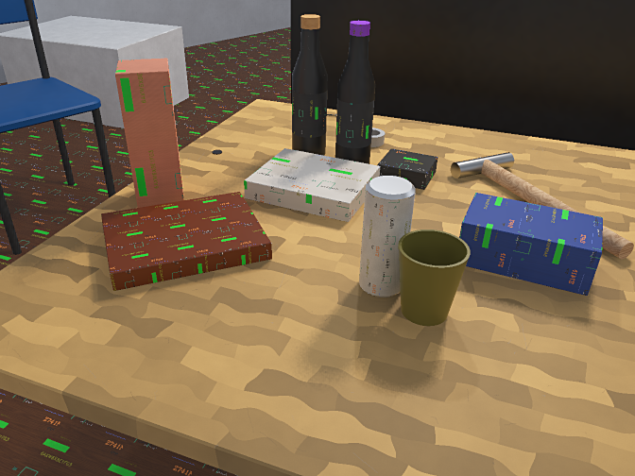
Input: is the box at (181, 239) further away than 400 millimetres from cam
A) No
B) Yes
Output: B
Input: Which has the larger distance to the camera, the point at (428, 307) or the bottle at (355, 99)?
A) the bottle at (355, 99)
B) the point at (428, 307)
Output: A
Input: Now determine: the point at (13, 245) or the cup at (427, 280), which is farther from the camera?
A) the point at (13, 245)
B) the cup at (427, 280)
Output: A
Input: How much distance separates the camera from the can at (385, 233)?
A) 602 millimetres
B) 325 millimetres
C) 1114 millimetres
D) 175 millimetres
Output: A
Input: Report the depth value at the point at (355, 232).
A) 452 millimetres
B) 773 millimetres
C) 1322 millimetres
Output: B
